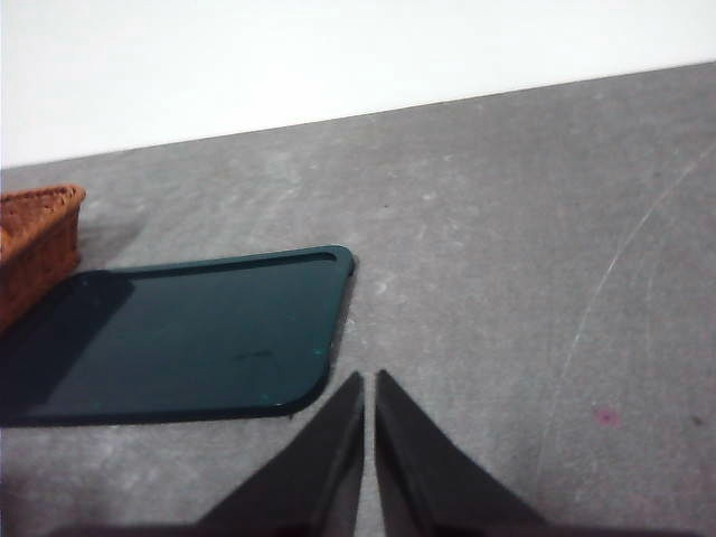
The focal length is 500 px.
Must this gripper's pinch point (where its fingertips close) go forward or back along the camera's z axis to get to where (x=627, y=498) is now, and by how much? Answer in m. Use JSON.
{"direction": "forward", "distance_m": 0.082}

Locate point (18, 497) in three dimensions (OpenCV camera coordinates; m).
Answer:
(-0.185, 0.122, 0.266)

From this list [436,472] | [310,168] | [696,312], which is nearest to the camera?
[436,472]

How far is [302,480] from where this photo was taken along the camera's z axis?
7.6 cm

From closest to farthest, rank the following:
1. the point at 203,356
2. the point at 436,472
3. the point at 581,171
1. the point at 436,472
2. the point at 203,356
3. the point at 581,171

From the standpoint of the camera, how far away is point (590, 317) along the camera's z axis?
29.5 cm

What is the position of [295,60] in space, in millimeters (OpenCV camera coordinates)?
(-95, -277, 680)

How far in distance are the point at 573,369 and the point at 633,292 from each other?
0.076 meters

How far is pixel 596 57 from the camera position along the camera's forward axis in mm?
634

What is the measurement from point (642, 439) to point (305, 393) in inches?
6.49

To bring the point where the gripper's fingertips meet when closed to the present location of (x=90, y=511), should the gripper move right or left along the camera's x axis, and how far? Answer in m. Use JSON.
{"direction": "left", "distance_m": 0.138}

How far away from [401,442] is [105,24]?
782mm

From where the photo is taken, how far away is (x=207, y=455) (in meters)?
0.265

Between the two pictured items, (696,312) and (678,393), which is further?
(696,312)

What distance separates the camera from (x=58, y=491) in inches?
10.39

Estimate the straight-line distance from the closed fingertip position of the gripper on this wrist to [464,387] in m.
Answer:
0.159

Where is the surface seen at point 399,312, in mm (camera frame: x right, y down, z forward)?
(22, 30, 332)

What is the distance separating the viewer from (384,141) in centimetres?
60.8

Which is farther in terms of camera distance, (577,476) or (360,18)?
(360,18)

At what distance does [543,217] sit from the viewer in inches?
15.56

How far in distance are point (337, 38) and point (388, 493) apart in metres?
0.657

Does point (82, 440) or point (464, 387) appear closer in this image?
point (464, 387)

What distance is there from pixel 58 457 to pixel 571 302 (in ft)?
1.020

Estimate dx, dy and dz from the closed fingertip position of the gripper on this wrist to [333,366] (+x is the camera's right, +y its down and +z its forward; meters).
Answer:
(-0.021, 0.030, 0.179)

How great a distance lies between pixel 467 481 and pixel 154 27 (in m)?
0.759

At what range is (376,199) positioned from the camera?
479mm

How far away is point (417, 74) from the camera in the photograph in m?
0.671
